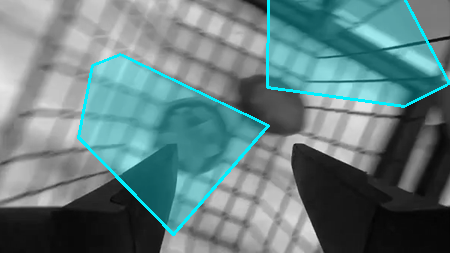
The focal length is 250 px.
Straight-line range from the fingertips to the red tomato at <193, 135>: 87 millimeters.
